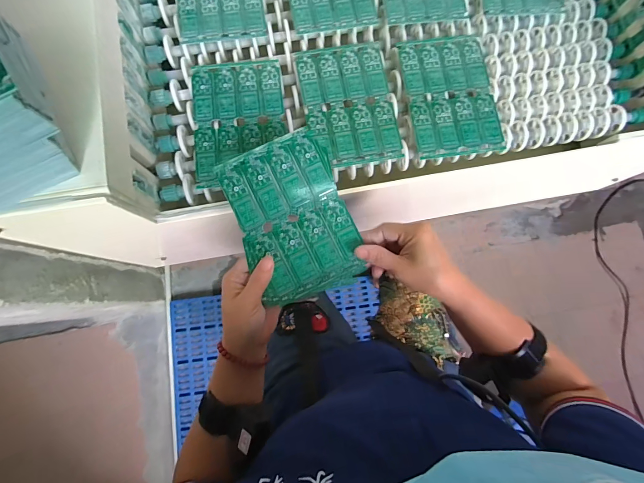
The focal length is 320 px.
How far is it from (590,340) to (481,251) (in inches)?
22.12

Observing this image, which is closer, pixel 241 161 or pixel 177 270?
pixel 241 161

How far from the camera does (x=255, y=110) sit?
0.428m

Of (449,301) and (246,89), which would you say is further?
(246,89)

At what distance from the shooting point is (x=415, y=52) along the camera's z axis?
45.2 cm

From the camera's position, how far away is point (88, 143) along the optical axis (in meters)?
0.318

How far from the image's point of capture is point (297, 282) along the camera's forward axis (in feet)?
1.201

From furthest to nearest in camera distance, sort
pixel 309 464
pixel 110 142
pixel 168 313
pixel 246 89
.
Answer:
pixel 168 313, pixel 246 89, pixel 110 142, pixel 309 464

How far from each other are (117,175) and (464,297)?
39.0 cm

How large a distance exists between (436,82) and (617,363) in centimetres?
154.1

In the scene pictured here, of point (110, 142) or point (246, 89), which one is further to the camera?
point (246, 89)

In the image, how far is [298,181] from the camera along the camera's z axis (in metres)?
0.372

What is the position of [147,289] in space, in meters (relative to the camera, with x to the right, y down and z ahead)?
(-0.661, 0.181, 1.215)

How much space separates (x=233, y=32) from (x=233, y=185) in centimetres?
24.5

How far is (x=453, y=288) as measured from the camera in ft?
1.140

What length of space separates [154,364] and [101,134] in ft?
4.149

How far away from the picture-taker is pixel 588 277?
1.406 metres

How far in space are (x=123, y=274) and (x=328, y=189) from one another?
38.78 inches

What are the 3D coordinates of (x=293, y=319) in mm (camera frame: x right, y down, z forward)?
(-55, 151, 621)

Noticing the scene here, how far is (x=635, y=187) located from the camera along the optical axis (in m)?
1.436

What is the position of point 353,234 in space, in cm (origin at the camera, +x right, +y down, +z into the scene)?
(3.6, -0.8, 37.3)

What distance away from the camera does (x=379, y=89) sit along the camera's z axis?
1.443 feet

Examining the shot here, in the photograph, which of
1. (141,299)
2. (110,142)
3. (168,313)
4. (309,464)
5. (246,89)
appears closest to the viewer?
(309,464)
